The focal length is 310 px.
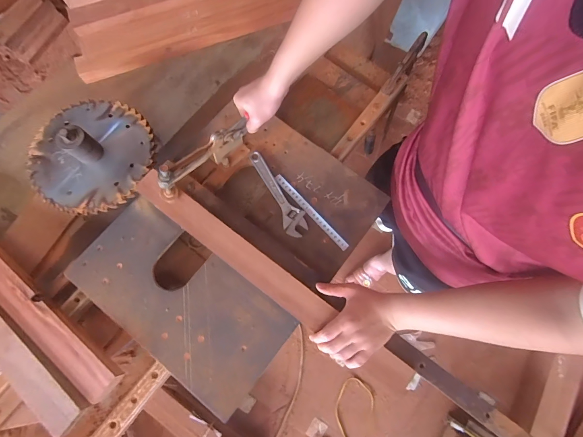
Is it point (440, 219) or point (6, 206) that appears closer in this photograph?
point (440, 219)

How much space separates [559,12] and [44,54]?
237.7 centimetres

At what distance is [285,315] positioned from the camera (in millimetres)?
557

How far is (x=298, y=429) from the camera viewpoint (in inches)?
50.69

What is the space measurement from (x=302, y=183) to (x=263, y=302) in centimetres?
24.5

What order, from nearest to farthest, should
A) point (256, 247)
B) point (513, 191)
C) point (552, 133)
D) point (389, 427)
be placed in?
point (552, 133), point (513, 191), point (256, 247), point (389, 427)

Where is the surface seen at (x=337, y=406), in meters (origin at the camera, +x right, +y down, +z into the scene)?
(0.195, 0.805, 1.319)

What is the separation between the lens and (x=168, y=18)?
762 mm

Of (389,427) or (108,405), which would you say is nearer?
(108,405)

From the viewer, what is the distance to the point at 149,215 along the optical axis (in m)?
0.603

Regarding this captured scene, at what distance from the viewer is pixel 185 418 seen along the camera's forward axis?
3.829ft

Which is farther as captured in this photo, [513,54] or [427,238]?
[427,238]

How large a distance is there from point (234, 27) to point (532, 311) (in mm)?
833

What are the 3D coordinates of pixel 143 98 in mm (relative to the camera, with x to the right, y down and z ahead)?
(-355, -289, 741)

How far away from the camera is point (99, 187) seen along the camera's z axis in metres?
0.591

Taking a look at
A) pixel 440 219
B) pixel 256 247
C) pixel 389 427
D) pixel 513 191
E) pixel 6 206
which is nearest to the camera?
pixel 513 191

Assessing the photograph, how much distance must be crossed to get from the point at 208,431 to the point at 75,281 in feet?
2.943

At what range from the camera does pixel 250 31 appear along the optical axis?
2.573 ft

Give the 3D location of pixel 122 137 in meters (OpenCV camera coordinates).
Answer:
(-0.343, -0.165, 0.624)

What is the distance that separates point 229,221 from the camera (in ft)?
1.895

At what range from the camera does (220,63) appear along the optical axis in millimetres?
761

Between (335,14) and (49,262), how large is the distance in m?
0.696

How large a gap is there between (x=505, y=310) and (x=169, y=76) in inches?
32.15
